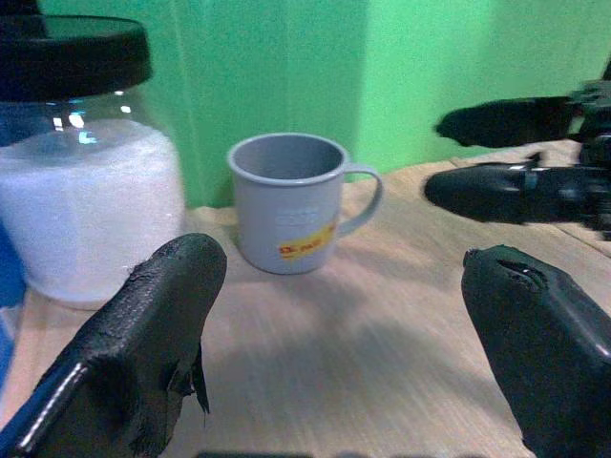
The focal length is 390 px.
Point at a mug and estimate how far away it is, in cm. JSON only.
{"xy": [285, 205], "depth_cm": 25.2}
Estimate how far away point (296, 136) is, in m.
0.30
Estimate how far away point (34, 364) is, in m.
0.23
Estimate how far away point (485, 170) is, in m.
0.16
